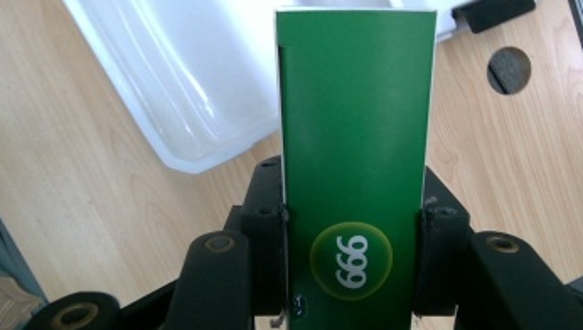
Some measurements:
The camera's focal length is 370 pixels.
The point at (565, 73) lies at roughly 37 centimeters from the camera.
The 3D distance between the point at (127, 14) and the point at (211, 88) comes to 10 centimeters.
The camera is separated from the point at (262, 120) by 35 centimeters.
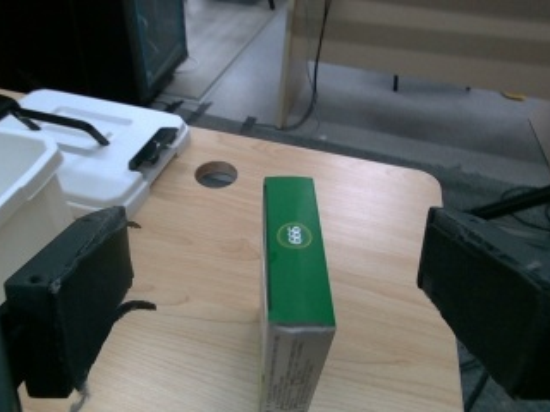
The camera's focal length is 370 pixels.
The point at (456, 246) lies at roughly 8 centimeters from the camera.
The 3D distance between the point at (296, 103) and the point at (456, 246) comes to 186 centimeters.
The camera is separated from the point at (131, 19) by 138 centimeters.
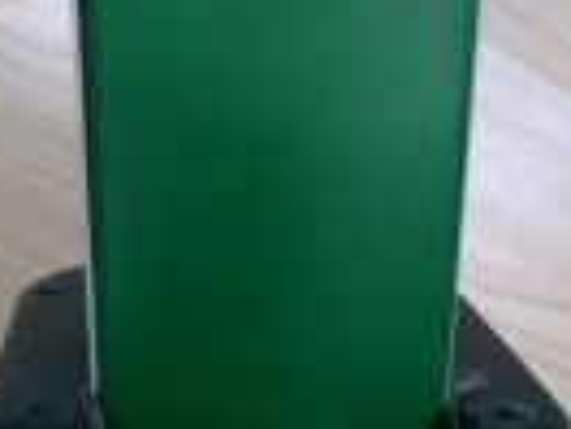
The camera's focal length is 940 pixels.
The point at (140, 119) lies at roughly 7 centimeters from the camera.
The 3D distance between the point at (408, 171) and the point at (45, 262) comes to 23 centimeters.
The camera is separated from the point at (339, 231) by 8 centimeters.
